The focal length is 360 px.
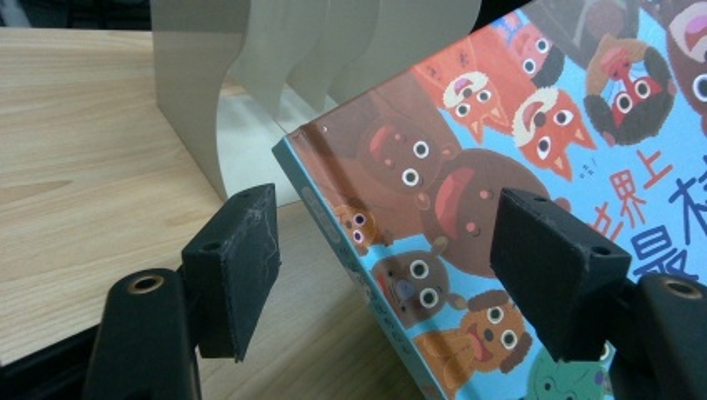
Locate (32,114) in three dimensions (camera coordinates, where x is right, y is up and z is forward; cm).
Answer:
(-21.7, 5.8, 24.2)

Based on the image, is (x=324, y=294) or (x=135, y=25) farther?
(x=135, y=25)

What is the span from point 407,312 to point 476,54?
8.8 centimetres

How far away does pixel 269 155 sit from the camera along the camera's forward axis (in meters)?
0.29

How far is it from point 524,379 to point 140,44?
0.41 meters

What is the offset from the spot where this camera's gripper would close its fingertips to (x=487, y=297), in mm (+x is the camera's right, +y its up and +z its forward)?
(33, -24, 2)

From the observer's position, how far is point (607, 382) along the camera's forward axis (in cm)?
12.2

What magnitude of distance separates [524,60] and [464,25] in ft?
0.56

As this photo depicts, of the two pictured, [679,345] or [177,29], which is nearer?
[679,345]

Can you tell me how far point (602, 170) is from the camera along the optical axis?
0.13 metres

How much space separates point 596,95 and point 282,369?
0.596 feet

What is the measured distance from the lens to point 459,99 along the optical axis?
0.12 m

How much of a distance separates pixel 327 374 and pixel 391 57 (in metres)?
0.27

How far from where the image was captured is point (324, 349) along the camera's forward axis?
19.2cm

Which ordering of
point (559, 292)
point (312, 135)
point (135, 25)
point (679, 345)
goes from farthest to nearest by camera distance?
1. point (135, 25)
2. point (312, 135)
3. point (559, 292)
4. point (679, 345)

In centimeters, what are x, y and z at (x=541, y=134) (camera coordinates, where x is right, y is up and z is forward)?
(6.6, 2.3, 12.6)

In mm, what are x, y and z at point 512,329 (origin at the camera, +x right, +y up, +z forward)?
(51, -41, 116)

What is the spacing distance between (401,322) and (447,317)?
0.051ft

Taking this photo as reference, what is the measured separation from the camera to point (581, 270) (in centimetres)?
6.4

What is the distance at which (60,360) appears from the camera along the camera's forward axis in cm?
5.6

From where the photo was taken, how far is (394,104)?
11.5 centimetres

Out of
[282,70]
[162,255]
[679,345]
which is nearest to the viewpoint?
[679,345]

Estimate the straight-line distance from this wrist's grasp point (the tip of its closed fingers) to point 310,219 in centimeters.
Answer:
15.0

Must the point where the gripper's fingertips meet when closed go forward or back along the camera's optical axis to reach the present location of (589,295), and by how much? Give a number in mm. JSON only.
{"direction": "back", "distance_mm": 49}

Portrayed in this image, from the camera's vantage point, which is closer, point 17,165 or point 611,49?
point 611,49

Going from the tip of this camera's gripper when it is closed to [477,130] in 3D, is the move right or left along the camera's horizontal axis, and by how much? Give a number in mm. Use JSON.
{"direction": "right", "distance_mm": 32}

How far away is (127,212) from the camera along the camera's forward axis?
214 mm
